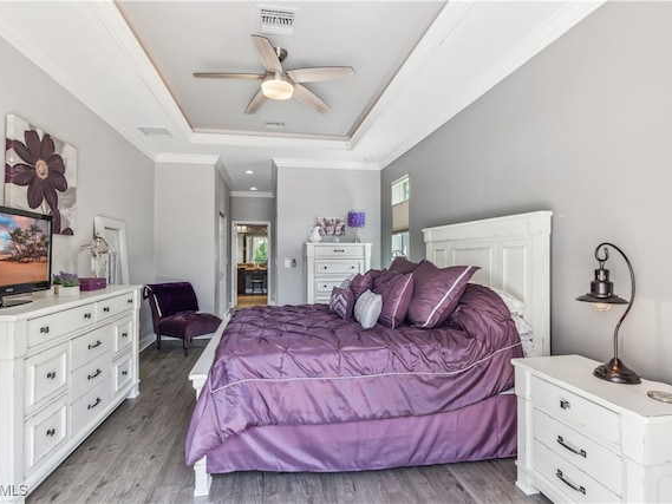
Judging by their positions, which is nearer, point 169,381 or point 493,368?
point 493,368

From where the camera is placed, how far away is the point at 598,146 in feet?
6.58

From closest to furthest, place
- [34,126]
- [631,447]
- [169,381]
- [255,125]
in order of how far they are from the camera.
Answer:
[631,447] < [34,126] < [169,381] < [255,125]

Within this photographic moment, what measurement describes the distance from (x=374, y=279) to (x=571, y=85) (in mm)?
1883

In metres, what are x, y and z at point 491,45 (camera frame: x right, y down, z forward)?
(1.06, -1.41, 2.46)

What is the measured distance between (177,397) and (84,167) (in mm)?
2253

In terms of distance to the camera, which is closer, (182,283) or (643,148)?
(643,148)

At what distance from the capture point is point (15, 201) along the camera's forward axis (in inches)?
88.5

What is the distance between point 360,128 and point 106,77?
8.46 ft

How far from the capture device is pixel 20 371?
1.64m

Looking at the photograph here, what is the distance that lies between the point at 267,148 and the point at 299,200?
950mm

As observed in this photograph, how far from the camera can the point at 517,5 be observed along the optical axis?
2.08 meters

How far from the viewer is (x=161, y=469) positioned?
2.03m

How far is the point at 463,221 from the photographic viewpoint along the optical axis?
3350 millimetres

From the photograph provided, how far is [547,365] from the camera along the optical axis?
185 cm

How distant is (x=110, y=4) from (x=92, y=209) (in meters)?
1.95

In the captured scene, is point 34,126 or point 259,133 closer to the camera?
point 34,126

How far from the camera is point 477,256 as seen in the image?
9.64 feet

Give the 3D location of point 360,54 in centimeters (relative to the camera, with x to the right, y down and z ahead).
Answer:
(20, -159, 287)

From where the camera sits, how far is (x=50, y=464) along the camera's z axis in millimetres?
1878

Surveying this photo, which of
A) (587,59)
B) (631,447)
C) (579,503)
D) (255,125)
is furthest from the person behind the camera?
(255,125)

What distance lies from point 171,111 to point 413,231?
3.05 metres

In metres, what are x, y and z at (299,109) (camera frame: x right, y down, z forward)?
(-0.41, -1.57, 3.88)
